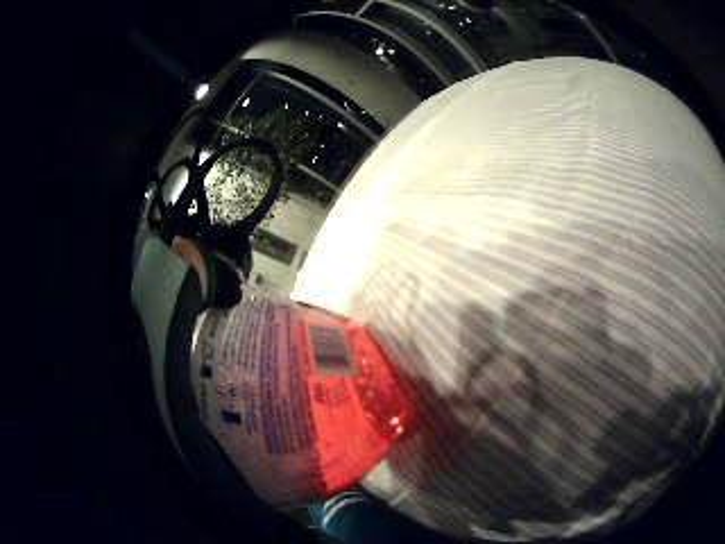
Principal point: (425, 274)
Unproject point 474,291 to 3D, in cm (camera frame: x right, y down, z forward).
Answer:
(1.5, 0.5, 5.6)

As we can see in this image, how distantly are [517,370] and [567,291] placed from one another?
2.2 centimetres

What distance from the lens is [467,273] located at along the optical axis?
0.061 m

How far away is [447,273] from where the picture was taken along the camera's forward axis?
2.64 inches

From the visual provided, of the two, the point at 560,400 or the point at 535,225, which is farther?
the point at 535,225

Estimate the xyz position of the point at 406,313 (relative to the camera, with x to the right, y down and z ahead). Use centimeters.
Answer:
(-0.7, 1.6, 7.3)

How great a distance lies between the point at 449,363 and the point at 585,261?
46 mm

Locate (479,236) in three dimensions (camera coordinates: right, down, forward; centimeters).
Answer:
(1.9, -1.3, 6.3)

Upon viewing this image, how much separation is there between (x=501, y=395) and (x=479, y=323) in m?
0.021

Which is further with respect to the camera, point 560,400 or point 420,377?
point 420,377

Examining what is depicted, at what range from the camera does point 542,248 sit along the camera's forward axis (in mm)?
44

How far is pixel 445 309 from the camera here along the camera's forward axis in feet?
0.199

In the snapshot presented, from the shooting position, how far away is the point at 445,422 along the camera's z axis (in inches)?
1.63

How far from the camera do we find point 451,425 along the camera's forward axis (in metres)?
0.040

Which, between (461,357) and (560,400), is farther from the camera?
(461,357)

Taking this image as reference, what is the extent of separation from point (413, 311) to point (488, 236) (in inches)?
1.55

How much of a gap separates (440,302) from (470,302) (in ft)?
0.039

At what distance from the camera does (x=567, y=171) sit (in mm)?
44

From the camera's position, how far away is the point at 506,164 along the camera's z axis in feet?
0.220

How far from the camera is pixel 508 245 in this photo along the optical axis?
5.2 centimetres

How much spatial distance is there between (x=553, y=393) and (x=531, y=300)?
23 millimetres
